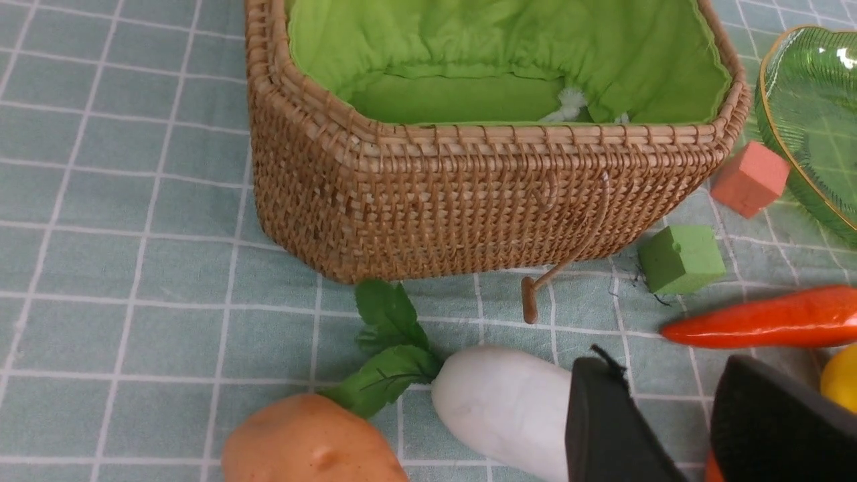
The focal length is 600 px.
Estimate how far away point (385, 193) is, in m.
0.280
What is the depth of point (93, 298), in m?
0.316
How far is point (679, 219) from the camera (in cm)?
44.2
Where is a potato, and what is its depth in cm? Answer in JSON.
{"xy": [302, 442], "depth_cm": 25.3}
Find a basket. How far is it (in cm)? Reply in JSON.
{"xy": [394, 201], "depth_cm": 28.3}
